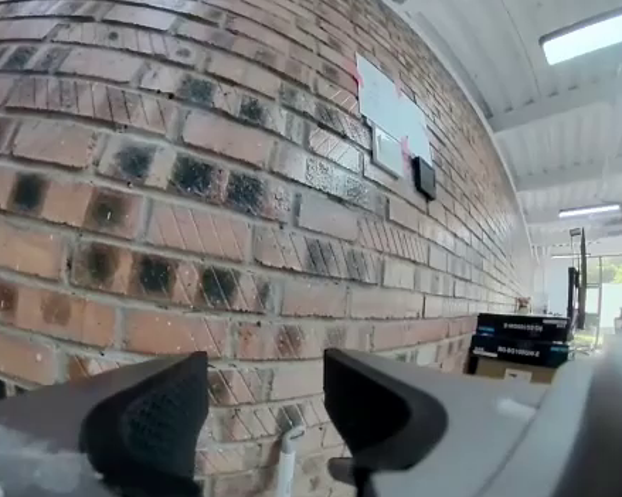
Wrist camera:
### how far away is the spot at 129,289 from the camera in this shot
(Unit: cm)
The camera is separated from the spot at 129,289 by 16.3 cm.

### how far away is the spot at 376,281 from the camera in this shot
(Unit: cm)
The camera is separated from the spot at 376,281 by 37.2 cm.

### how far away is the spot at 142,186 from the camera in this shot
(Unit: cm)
The camera is separated from the spot at 142,186 by 17.4 cm.

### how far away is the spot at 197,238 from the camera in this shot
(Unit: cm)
The camera is separated from the spot at 197,238 by 20.8 cm.

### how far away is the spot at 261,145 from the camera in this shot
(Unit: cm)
The camera is separated from the spot at 261,145 by 26.0 cm.

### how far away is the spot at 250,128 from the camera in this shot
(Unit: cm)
The camera is separated from the spot at 250,128 by 25.2 cm.

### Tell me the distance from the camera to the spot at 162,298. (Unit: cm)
From the lens, the spot at 162,298 is about 18.2 cm away.

